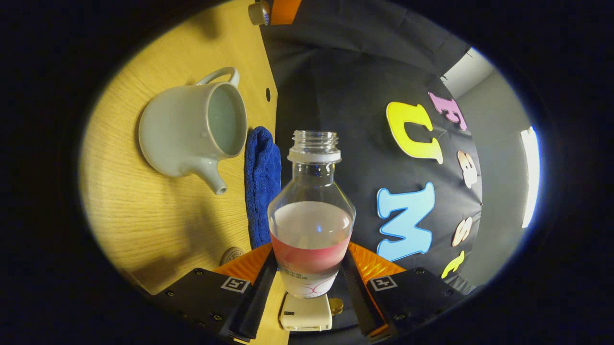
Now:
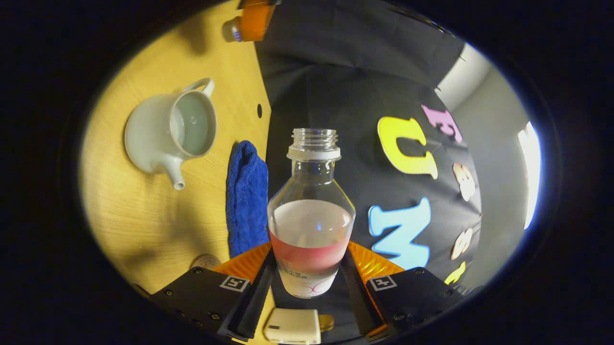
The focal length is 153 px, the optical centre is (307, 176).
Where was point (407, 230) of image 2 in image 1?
[412, 214]
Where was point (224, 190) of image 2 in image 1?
[243, 179]
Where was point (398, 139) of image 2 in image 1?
[406, 123]
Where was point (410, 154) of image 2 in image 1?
[417, 139]
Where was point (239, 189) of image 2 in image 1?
[257, 176]
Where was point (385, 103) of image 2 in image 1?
[393, 89]
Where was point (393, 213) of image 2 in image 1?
[399, 196]
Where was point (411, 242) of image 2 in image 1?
[416, 226]
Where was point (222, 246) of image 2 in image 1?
[244, 235]
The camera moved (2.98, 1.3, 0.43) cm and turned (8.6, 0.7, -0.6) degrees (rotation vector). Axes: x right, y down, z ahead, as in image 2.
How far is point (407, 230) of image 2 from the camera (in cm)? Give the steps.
Same point in image 1: (412, 214)
Lens distortion: too large to triangulate
Depth by eye ≈ 46.5 cm
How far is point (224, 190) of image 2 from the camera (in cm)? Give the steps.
Same point in image 1: (243, 179)
Lens distortion: too large to triangulate
Depth by eye ≈ 23.7 cm
